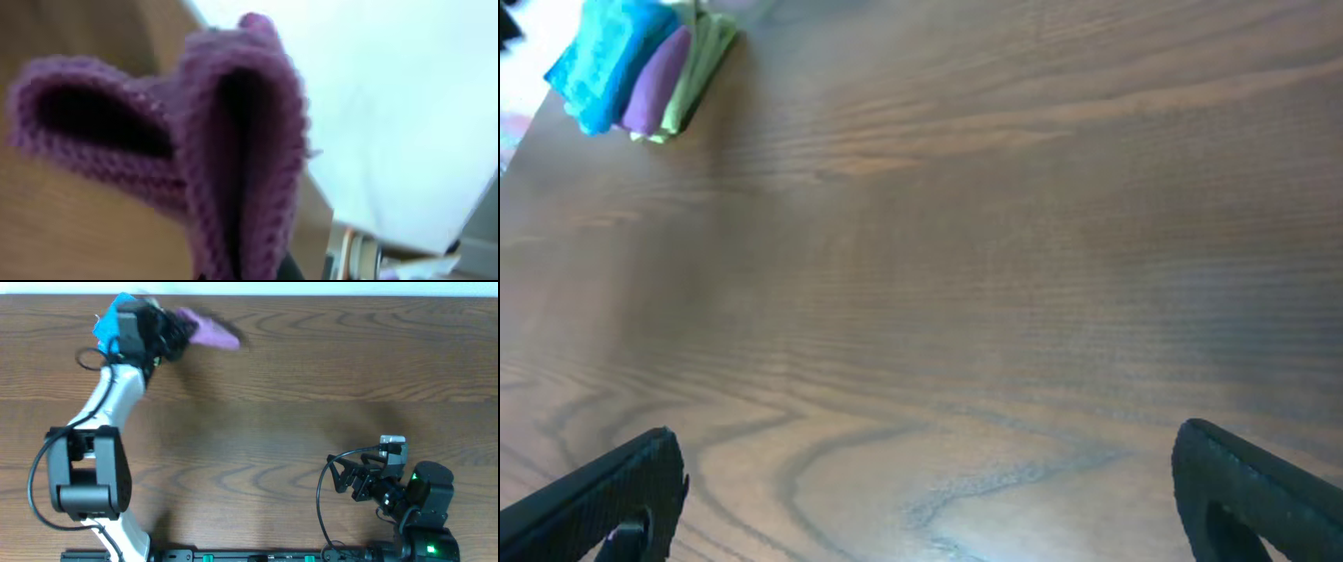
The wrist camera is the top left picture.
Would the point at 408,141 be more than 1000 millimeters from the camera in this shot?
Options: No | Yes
No
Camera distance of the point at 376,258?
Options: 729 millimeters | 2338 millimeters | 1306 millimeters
1306 millimeters
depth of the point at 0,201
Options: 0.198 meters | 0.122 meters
0.198 meters
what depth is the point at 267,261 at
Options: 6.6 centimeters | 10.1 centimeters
6.6 centimeters
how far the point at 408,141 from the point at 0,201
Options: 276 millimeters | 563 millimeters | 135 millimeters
563 millimeters
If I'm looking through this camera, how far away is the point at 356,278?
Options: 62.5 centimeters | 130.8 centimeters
130.8 centimeters
